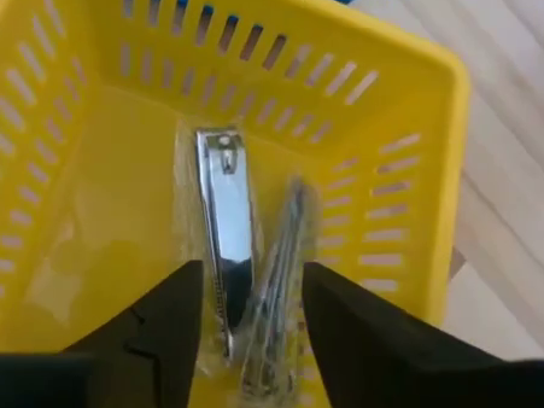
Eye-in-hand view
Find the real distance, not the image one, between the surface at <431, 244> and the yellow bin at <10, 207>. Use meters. 0.108 m.
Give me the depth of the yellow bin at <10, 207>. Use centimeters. 9.6 cm.
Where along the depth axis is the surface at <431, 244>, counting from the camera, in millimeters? 100 mm.
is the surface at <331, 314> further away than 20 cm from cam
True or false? False.
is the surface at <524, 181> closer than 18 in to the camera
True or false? True.
